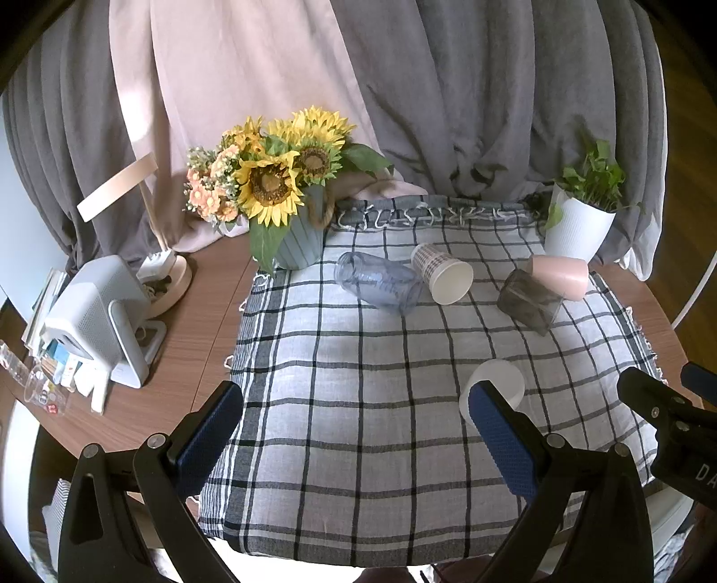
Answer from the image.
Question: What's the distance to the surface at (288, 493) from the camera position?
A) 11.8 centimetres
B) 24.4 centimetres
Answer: B

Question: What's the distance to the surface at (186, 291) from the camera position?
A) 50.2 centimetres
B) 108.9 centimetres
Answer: A

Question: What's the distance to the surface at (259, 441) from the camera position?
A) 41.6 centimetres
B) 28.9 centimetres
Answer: B

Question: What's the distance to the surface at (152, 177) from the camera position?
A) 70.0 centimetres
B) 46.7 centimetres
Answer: B

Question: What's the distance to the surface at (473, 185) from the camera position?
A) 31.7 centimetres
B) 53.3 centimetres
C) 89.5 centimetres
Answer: B

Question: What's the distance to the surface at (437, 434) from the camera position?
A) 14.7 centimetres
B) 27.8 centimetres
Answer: B

